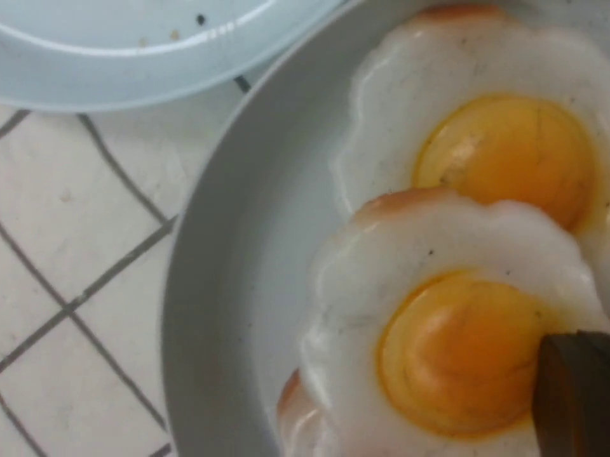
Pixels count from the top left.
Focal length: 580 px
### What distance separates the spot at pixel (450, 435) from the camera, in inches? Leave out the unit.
4.8

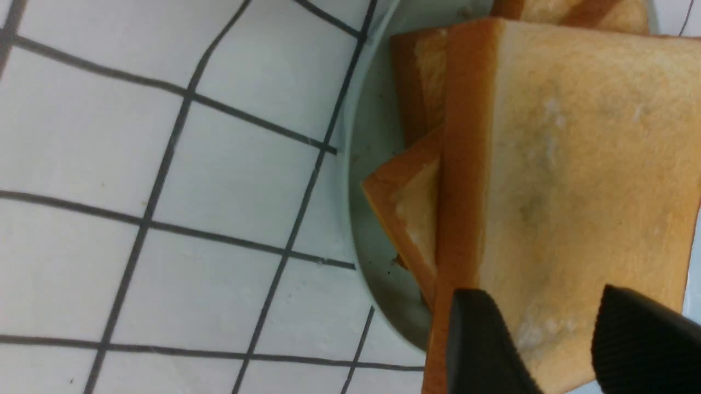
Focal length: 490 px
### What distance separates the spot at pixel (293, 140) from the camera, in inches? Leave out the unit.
6.9

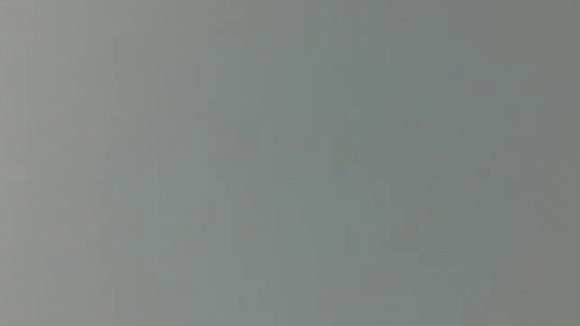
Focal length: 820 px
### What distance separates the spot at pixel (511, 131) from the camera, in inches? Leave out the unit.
21.5

